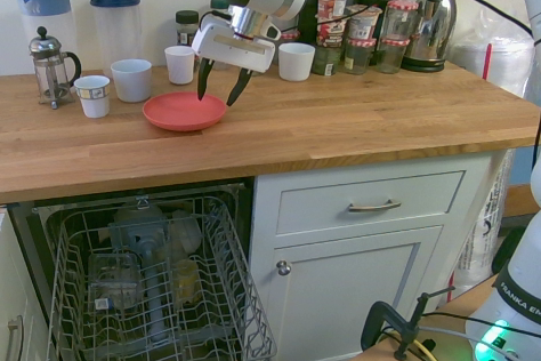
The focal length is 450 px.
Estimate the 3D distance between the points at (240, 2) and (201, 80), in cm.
22.9
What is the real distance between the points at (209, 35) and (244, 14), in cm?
8.5
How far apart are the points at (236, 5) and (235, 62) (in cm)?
18.3
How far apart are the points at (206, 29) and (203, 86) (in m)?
0.128
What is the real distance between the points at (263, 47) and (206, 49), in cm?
14.5
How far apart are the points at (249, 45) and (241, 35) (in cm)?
4.2
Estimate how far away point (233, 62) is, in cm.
101.4
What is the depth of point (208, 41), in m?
0.959
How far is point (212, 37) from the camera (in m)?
0.960
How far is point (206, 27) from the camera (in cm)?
94.1
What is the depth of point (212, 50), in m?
0.976
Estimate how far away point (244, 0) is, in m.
0.824
